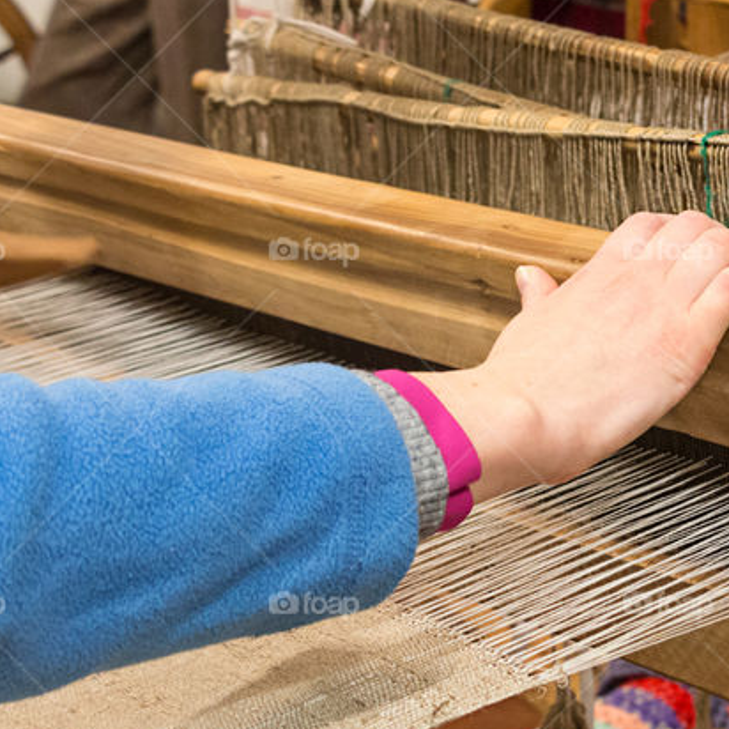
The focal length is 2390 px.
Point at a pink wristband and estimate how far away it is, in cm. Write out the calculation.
Location: (443, 441)
Opposite edges: (407, 372), (471, 508)
Size in the image = √((471 − 407)² + (508 − 372)²) = 150 px
Real size ≈ 7.3 cm
Depth = focal length × real size ÷ size in the image = 2390 × 7.3 ÷ 150 = 116.3 cm
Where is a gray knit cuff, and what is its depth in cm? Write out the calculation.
Location: (416, 455)
Opposite edges: (367, 372), (443, 521)
Size in the image = √((443 − 367)² + (521 − 372)²) = 167 px
Real size ≈ 8.0 cm
Depth = focal length × real size ÷ size in the image = 2390 × 8.0 ÷ 167 = 114.5 cm
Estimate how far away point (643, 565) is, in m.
1.307
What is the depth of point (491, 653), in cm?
122.0
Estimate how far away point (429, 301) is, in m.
1.408
